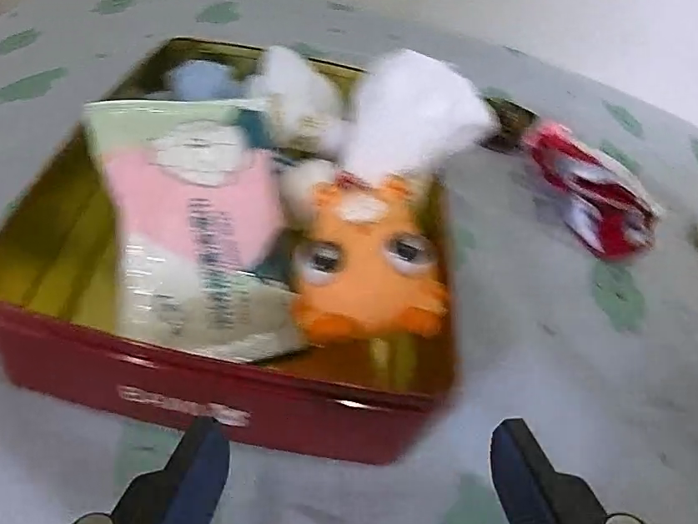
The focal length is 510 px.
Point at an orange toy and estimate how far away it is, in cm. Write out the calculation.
Position in the image: (364, 269)
Opposite edges: (295, 266), (435, 254)
Apparent span = √((435 - 295)² + (266 - 254)²) = 141 px
Physical span ≈ 5.1 cm
Distance = focal length × physical span / apparent span = 510 × 5.1 / 141 = 18.4 cm
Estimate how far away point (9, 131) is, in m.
0.277
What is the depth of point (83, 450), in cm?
16.2
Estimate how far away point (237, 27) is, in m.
0.449
